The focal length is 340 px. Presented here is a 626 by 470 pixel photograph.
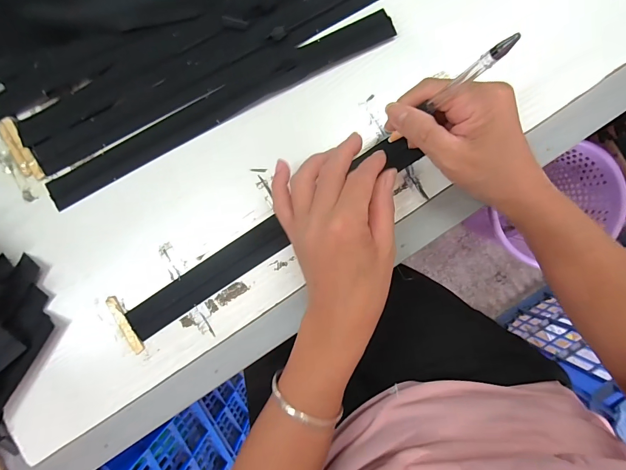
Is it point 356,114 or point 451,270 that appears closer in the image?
point 356,114

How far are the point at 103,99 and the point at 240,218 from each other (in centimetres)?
17.8

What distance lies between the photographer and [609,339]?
0.946ft

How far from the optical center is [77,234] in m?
0.317

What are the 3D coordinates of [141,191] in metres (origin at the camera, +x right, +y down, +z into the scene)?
(-0.164, -0.042, 0.317)

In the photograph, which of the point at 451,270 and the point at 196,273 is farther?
the point at 451,270

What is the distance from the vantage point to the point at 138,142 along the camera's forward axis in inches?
12.69

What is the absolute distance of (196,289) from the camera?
31.4 centimetres

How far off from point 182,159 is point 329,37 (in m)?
0.178

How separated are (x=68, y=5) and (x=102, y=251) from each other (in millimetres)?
232

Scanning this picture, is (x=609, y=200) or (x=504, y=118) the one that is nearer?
(x=504, y=118)

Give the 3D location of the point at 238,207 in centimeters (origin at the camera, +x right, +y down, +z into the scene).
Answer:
(-7.0, -2.6, 31.3)

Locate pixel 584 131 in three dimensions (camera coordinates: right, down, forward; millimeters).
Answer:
(238, -91, 305)

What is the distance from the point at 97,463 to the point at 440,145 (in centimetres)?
41.8

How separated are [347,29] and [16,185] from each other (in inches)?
13.84

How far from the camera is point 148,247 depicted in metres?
0.313

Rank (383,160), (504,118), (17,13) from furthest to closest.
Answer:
(17,13) > (383,160) > (504,118)

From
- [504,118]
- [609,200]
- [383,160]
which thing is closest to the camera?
[504,118]

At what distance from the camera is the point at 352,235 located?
22.7 cm

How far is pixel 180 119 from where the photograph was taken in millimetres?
318

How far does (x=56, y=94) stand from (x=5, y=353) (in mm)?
247

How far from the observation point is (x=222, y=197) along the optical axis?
0.315 m

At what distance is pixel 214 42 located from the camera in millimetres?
308
